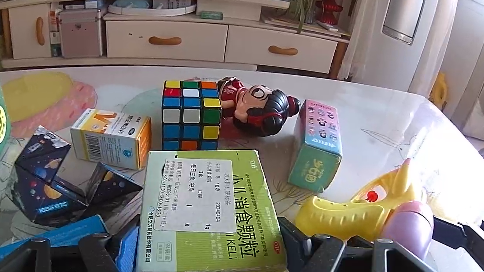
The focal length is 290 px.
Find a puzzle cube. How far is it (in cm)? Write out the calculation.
Pixel: (191, 104)
Edges: (161, 115), (220, 115)
Size in pixels = 220 - 161 = 59 px
Physical size ≈ 4.8 cm
Distance = focal length × physical size / size in pixels = 290 × 4.8 / 59 = 23.6 cm
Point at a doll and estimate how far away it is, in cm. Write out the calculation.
Pixel: (258, 110)
Edges: (248, 133), (261, 85)
Size in pixels = √((261 - 248)² + (133 - 85)²) = 50 px
Physical size ≈ 4.9 cm
Distance = focal length × physical size / size in pixels = 290 × 4.9 / 50 = 28.4 cm
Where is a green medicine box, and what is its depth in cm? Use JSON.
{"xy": [316, 159], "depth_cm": 22.0}
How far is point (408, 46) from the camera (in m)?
1.05
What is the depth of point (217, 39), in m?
1.17
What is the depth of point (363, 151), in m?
0.29
